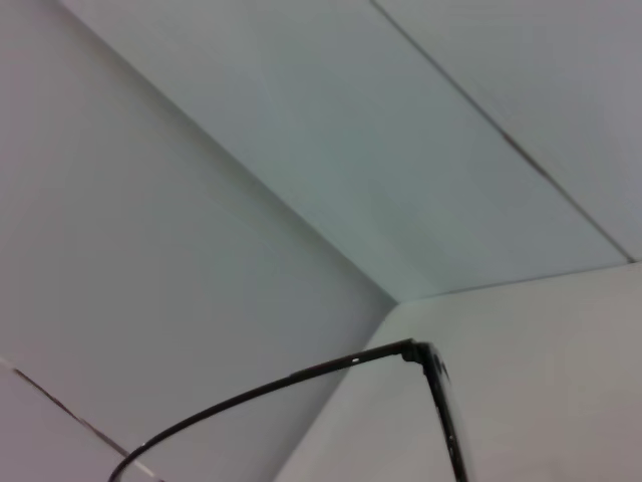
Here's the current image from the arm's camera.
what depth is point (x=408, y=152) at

53.9 centimetres.

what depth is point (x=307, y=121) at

60.1 centimetres.

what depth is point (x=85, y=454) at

63.8 centimetres.

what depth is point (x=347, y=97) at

52.9 centimetres.

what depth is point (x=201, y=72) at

63.2 centimetres.

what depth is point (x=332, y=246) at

81.6 centimetres.

